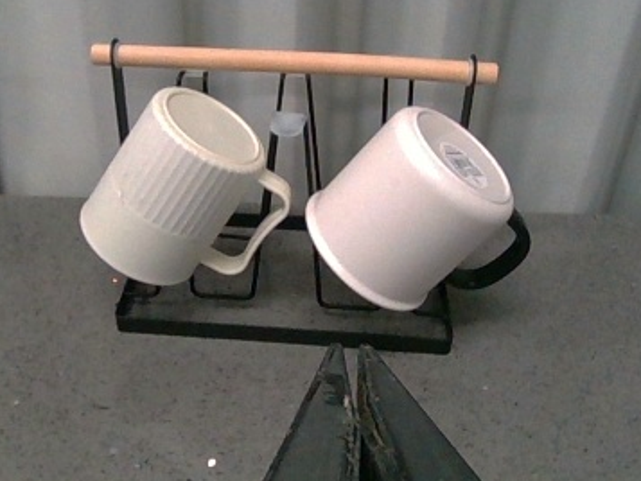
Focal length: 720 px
Based on this photo, what's the distance between the point at 602,92 and the point at 254,113? Measure in centimeters. Format: JSON -> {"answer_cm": 28.0}
Where along the depth axis is the point at 602,92, counting from the camera? Measure in centimeters. Format: JSON -> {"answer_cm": 57.2}
Depth comparison between the point at 324,198 and the point at 623,160: which is farther? Format: JSON -> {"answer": "point at 623,160"}
what is distance of the point at 230,63 to the camera
Measure in centimeters. Format: JSON -> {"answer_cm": 44.6}
What's the spatial distance between the point at 404,286 and the point at 324,198? Measure in centimeters. Format: JSON -> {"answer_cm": 7.0}
what depth is the point at 403,270 at
Measure in centimeters. Format: JSON -> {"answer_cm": 40.8}
distance camera the point at 254,113
Measure in centimeters. Format: JSON -> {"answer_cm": 49.7}
What's the depth of the point at 404,286 in this frame? Measure in centimeters. Format: JSON -> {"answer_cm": 41.7}
